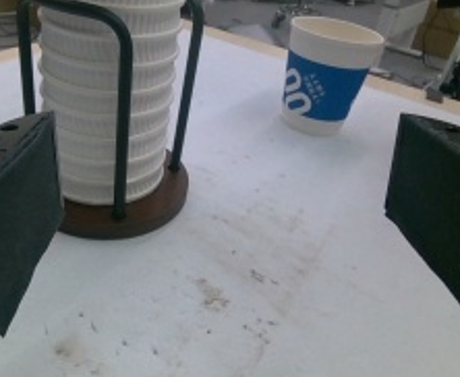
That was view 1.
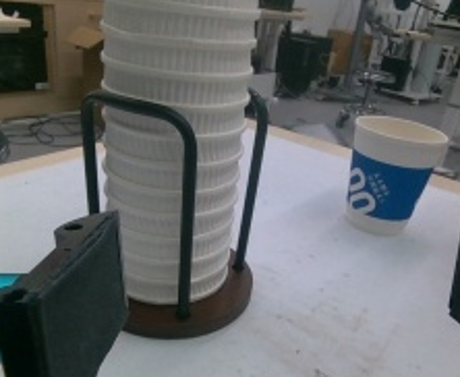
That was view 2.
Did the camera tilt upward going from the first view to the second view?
yes
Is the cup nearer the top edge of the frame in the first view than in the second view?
yes
